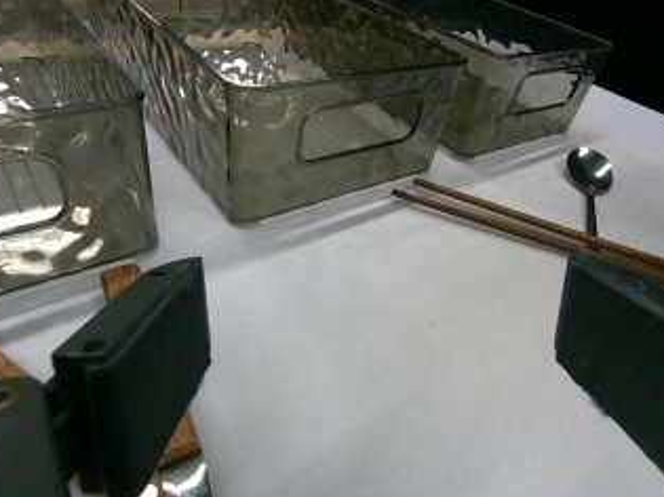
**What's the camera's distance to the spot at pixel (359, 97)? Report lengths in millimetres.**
231 millimetres.

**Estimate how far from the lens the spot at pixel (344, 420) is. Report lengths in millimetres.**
168 millimetres.

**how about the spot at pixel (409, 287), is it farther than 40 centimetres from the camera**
No.

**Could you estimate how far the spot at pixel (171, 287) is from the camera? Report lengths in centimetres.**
7.8 centimetres.

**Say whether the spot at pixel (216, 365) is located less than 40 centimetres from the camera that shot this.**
Yes.

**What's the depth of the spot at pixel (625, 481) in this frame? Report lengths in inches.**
6.4 inches.

